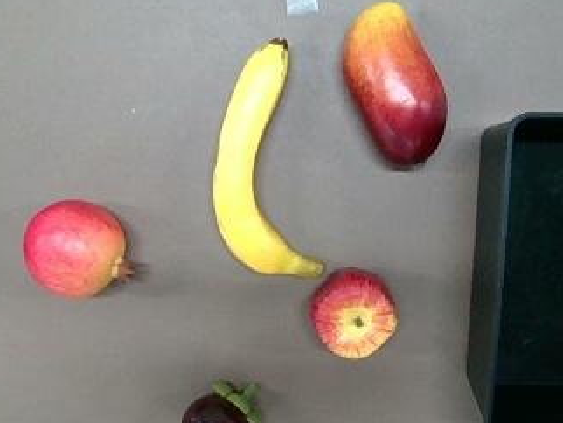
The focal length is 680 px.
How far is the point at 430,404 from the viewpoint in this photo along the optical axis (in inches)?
23.24

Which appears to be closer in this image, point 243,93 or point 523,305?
point 243,93

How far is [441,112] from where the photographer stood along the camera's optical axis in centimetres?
51.0

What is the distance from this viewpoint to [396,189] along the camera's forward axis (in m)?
0.565

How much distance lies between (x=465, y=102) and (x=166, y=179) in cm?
25.1

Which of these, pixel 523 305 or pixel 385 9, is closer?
pixel 385 9

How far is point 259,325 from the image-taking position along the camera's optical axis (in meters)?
0.583

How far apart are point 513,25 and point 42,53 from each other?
1.230 feet

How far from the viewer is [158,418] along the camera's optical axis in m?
0.596

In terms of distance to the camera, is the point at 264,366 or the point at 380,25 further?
the point at 264,366

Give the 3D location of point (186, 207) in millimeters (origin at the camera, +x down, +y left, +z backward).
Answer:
(-3, 80, -570)

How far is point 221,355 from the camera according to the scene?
587 mm

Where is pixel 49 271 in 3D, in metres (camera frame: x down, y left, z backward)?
(0.046, 0.177, -0.510)

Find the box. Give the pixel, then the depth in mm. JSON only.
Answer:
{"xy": [497, 277], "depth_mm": 484}

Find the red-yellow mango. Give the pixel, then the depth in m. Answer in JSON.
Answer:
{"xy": [394, 81], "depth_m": 0.500}

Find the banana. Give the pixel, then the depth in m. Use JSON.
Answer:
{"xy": [247, 166], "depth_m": 0.532}

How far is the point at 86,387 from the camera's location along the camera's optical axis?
0.593 m

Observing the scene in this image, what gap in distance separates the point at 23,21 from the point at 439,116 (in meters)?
0.337

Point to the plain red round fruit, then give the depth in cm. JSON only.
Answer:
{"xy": [74, 247], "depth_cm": 50.8}

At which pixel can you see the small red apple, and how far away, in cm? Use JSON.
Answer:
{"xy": [354, 313], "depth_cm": 51.8}

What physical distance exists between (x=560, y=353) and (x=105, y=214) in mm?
402

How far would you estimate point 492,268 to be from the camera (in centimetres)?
49.8
